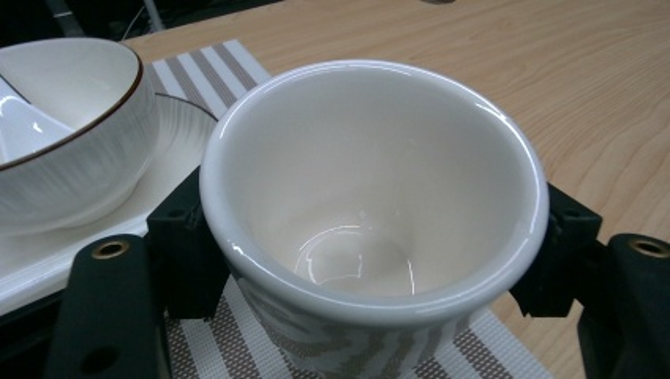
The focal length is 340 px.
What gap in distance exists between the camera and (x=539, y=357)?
0.151 meters

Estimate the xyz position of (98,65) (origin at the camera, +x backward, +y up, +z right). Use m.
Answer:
(-0.192, 0.070, -0.133)

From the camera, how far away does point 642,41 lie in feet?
1.105

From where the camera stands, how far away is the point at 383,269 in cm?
12.9

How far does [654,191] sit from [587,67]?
150 mm

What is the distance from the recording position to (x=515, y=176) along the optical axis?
8.3cm

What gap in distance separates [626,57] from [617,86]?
56 mm

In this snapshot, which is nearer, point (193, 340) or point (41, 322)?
point (41, 322)

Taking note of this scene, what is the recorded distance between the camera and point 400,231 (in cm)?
13.2

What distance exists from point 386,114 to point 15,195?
14.2 cm

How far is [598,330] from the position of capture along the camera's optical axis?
0.231 feet

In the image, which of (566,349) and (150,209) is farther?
(150,209)

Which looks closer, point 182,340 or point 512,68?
point 182,340

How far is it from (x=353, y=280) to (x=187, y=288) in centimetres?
6.4

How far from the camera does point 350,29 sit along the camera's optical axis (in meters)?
0.356

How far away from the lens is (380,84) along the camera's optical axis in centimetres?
10.3

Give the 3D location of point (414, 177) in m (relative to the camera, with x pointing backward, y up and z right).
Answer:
(-0.116, 0.004, 0.027)

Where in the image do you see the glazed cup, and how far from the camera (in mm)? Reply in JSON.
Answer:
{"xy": [372, 213], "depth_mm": 136}
